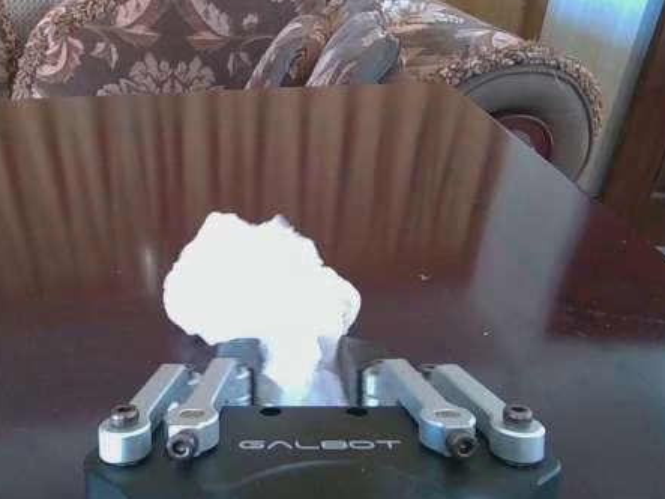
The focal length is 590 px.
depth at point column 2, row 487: 18 centimeters.
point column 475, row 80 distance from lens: 87 centimeters.
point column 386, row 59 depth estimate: 82 centimeters.
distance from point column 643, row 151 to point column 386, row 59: 116 centimeters.
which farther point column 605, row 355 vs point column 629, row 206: Point column 629, row 206.
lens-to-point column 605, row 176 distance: 175 centimeters.
